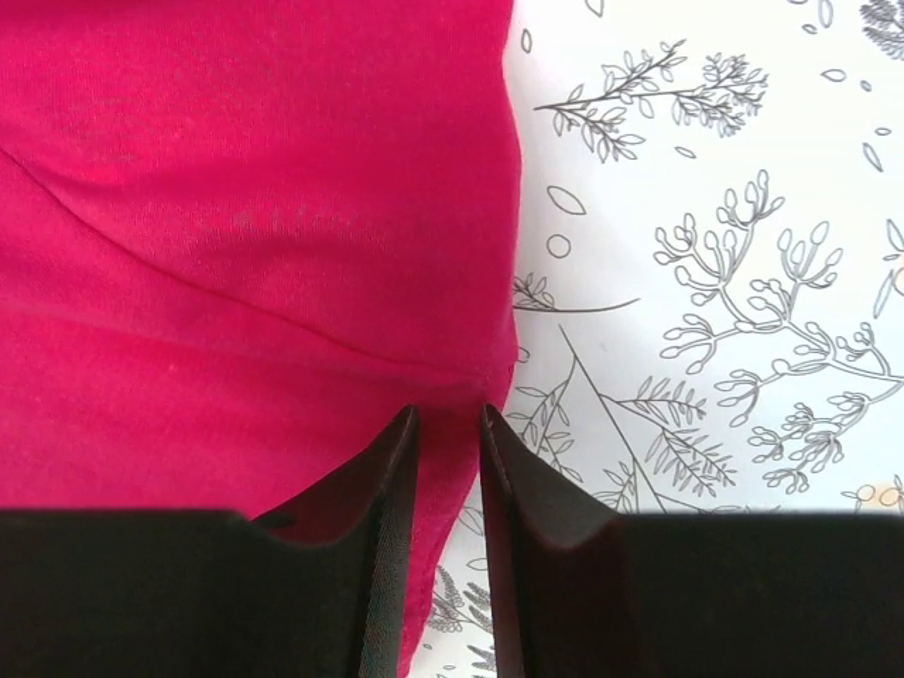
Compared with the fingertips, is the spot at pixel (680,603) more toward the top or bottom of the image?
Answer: Bottom
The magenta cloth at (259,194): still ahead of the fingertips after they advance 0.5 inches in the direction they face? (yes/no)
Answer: Yes
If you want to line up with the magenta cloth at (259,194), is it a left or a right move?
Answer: Left
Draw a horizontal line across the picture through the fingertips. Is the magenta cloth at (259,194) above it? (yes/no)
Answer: Yes
